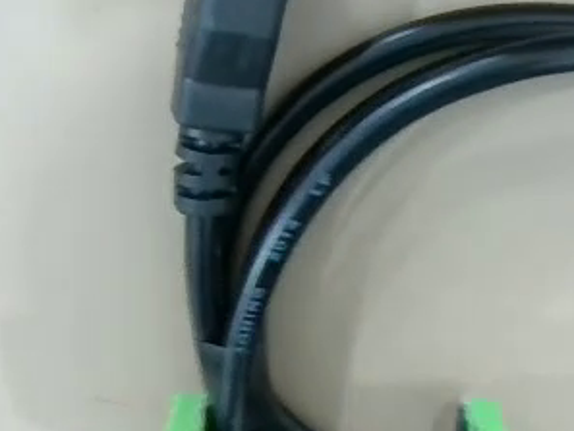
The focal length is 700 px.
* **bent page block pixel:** Not in view
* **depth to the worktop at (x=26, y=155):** 14.2 centimeters
